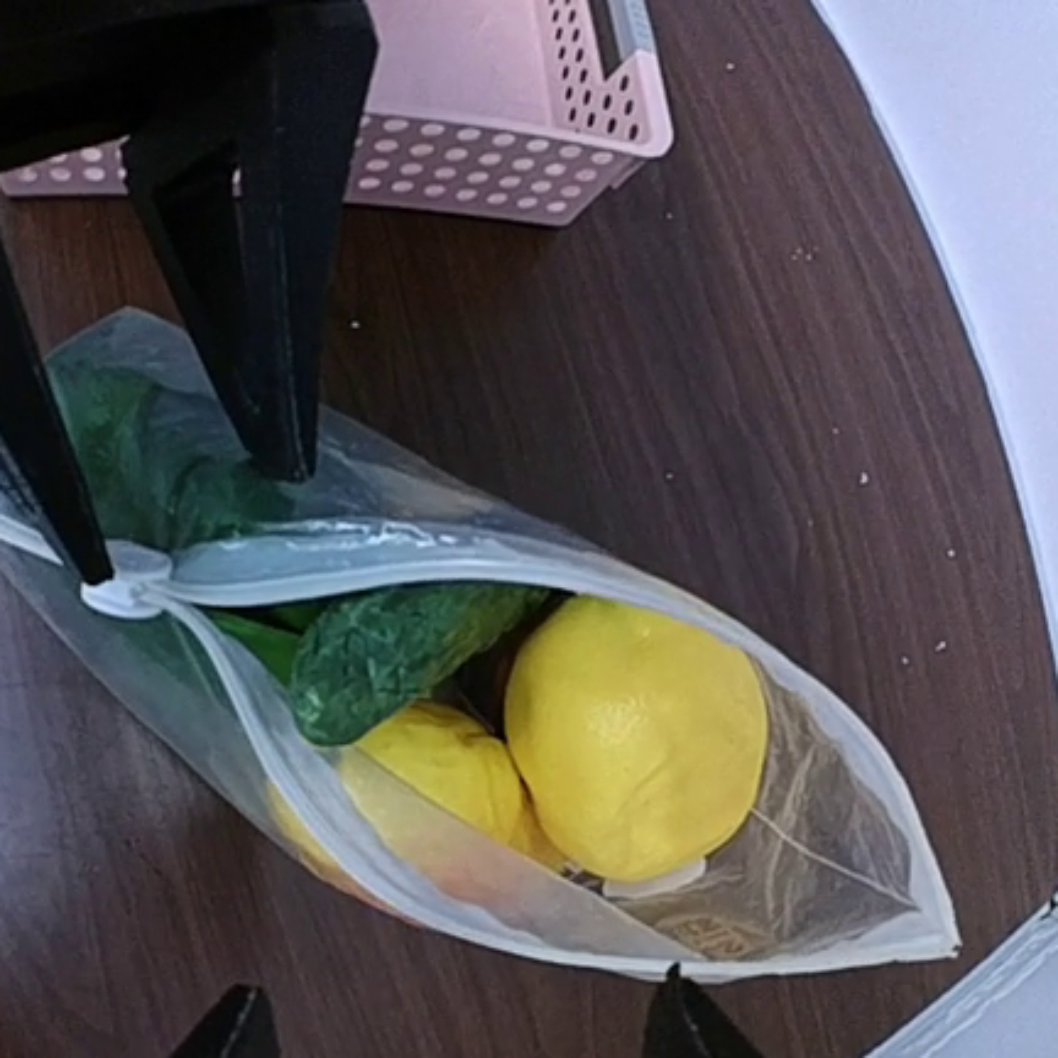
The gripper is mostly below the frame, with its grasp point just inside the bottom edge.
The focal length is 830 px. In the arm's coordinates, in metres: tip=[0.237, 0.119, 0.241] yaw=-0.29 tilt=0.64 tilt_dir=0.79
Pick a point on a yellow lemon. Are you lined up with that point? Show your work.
Yellow lemon: pixel (635, 711)
Spot straight below the gripper: (260, 805)
Error right in the picture ≈ 0.066 m
Error up in the picture ≈ 0.037 m
Picture right, in the arm's axes = (cos(yaw), sin(yaw)) = (cos(-0.29), sin(-0.29)) = (0.958, -0.286)
Picture up, in the arm's axes = (-sin(yaw), cos(yaw)) = (0.286, 0.958)
Move = error right * picture right + error up * picture up = 0.066 * (0.958, -0.286) + 0.037 * (0.286, 0.958) = (0.074, 0.017) m
Goal = tip + move = (0.237, 0.119) + (0.074, 0.017) = (0.311, 0.136) m
Distance to move = sqrt(0.074^2 + 0.017^2) = 0.076 m
Lined up (within 0.02 m)? 0.076 >= 0.02, so no
